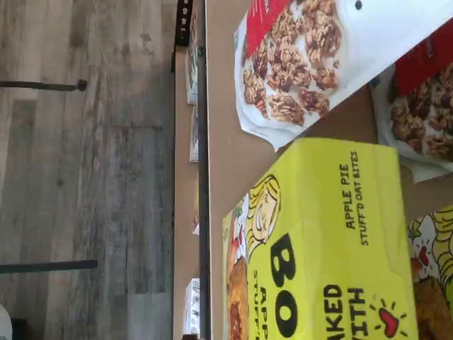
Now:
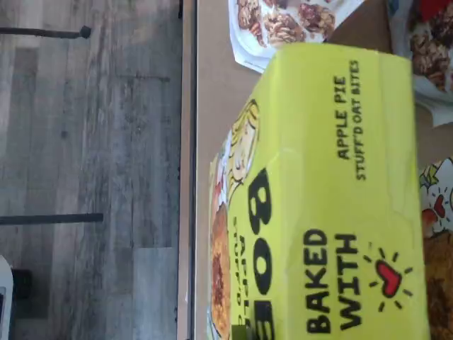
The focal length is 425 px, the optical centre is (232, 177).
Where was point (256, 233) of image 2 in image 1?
[279, 286]
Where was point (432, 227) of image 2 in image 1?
[419, 274]
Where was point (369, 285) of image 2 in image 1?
[375, 328]
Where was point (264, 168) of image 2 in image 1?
[287, 234]
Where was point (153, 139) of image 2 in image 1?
[147, 186]
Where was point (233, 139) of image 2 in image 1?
[252, 203]
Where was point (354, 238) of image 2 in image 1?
[362, 291]
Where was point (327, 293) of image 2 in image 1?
[343, 335]
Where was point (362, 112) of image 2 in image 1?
[362, 192]
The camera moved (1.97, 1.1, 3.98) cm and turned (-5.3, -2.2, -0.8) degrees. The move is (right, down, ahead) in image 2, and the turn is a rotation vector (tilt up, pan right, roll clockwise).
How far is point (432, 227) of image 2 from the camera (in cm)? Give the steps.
Same point in image 1: (419, 274)
Lens distortion: small
With the camera's turn undone = (419, 274) rotated by (5.3, 2.2, 0.8) degrees = (434, 237)
Shift in y = 237 - 227 = 10 px
Pixels from centre = 237 - 177 = 60 px
Depth = (focal length * move down - pixels from centre * move ahead) / shift = (425 * 1.1 - 60 * 3.98) / 10 = (467.5 - 238.8) / 10 = 228.7 / 10 = 22.9 cm
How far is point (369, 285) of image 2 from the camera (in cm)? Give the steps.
Same point in image 1: (375, 328)
Lens distortion: small
With the camera's turn undone = (375, 328) rotated by (5.3, 2.2, 0.8) degrees = (387, 289)
Shift in x = 387 - 369 = 18 px
Pixels from centre = 387 - 232 = 155 px
Depth = (focal length * move right - pixels from centre * move ahead) / shift = (425 * 1.97 - 155 * 3.98) / 18 = (837.25 - 616.9) / 18 = 220.35 / 18 = 12.2 cm
